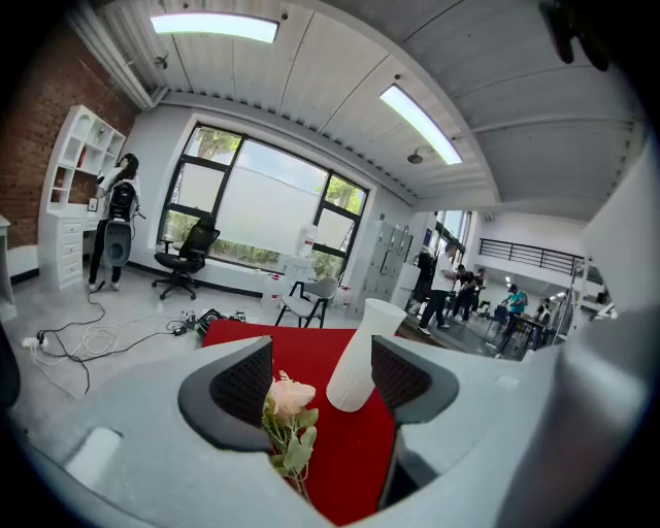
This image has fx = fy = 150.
What is the true 3D distance from the point at (416, 133) to the point at (185, 284) (meters)?
3.73 m
How far apart are the point at (419, 244) and the point at (319, 170) in real space, point to point (meters)?
2.93 m
Say the depth of the point at (319, 170). In meters, please.
2.77 m
Which is nearer in depth, the point at (336, 251) or the point at (291, 300)?
the point at (291, 300)
Depth reading at the point at (393, 281) (meters)?
3.01 m
Tell me how far it is between the point at (393, 281) and the point at (336, 251). In meters, please.
1.33 m
Distance of the point at (185, 284) from the lens (meters)?
1.69 m
